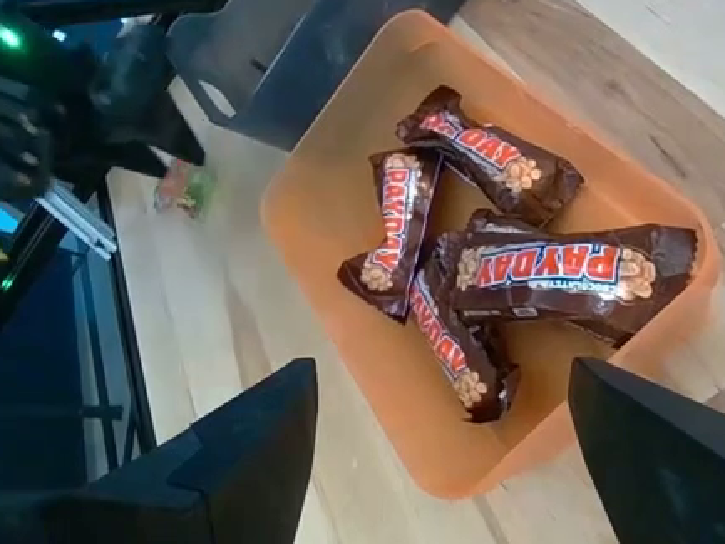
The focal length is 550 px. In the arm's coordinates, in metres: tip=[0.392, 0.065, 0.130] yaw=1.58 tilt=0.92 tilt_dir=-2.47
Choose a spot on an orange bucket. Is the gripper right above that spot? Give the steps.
Orange bucket: pixel (461, 456)
Where the gripper would land: (650, 422)
Offset right in the image: about -0.061 m
Offset up in the image: about -0.012 m
Image right, in the arm's axes = (cos(yaw), sin(yaw)) = (cos(1.58), sin(1.58)) = (-0.009, 1.000)
Image up, in the arm's axes = (-sin(yaw), cos(yaw)) = (-1.000, -0.009)
Move = offset right * image right + offset up * image up = -0.061 * (-0.009, 1.000) + (-0.012) * (-1.000, -0.009) = (0.013, -0.061) m
Target = tip + move = (0.392, 0.065) + (0.013, -0.061) = (0.405, 0.004) m
Length of the move = sqrt(0.013^2 + (-0.061)^2) = 0.062 m
Lined up (within 0.02 m)? 0.062 >= 0.02, so no
